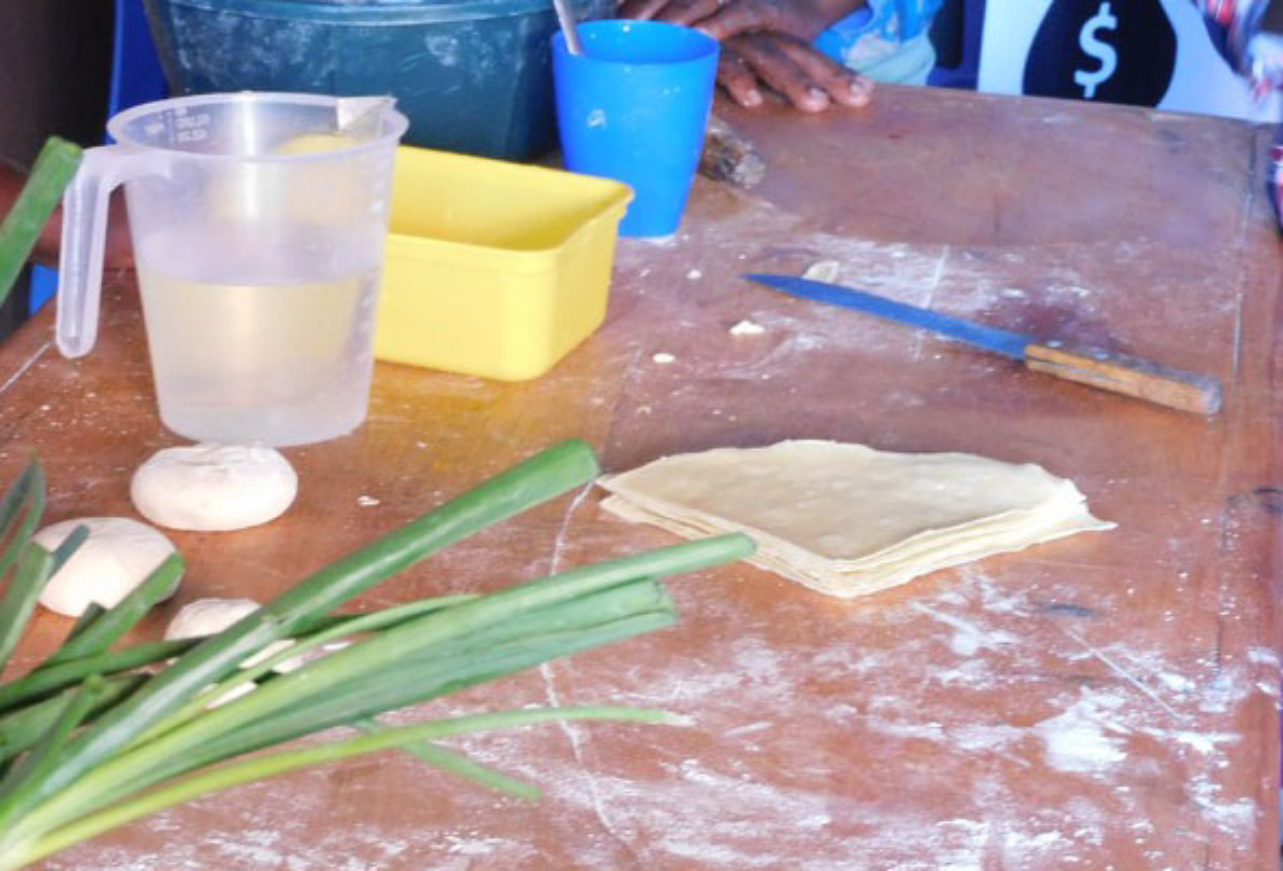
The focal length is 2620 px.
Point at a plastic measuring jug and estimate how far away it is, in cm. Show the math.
Location: (244, 257)
Edge pixels: (231, 98), (257, 438)
Apparent size = √((257 − 231)² + (438 − 98)²) = 341 px
Physical size ≈ 15.1 cm
Distance = focal length × physical size / apparent size = 2620 × 15.1 / 341 = 116.0 cm
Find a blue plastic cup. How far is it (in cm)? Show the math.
Location: (637, 113)
Edge pixels: (624, 22), (656, 233)
Apparent size = √((656 − 624)² + (233 − 22)²) = 213 px
Physical size ≈ 11.3 cm
Distance = focal length × physical size / apparent size = 2620 × 11.3 / 213 = 139.0 cm
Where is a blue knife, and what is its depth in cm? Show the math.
Location: (1029, 348)
Edge pixels: (749, 274), (1219, 399)
Apparent size = √((1219 − 749)² + (399 − 274)²) = 486 px
Physical size ≈ 23.0 cm
Distance = focal length × physical size / apparent size = 2620 × 23.0 / 486 = 124.0 cm
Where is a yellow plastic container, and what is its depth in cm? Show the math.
Location: (494, 264)
Edge pixels: (380, 311), (626, 208)
Apparent size = √((626 − 380)² + (311 − 208)²) = 267 px
Physical size ≈ 12.6 cm
Distance = focal length × physical size / apparent size = 2620 × 12.6 / 267 = 123.6 cm
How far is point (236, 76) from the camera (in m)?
1.389
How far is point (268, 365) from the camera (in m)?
1.163
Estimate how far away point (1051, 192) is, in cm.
149.1
